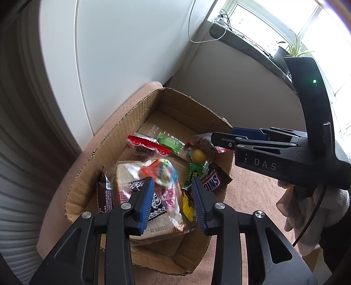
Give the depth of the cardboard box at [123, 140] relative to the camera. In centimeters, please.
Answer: 19.9
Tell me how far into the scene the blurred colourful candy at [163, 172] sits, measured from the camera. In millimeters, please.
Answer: 172
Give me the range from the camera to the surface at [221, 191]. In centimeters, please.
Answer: 17.6
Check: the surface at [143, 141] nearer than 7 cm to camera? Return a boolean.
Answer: false
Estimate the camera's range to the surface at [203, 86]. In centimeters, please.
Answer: 70.1
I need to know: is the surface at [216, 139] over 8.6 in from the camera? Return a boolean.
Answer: false
